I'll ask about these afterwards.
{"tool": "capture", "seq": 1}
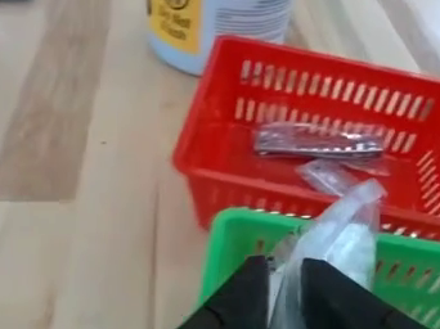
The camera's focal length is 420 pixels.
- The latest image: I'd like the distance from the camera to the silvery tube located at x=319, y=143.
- 10 in
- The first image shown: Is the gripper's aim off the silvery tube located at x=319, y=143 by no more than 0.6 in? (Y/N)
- N
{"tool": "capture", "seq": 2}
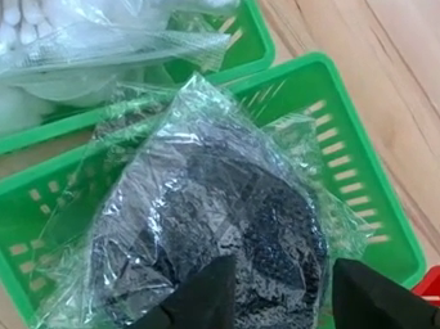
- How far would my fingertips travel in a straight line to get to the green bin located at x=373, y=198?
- 4 in
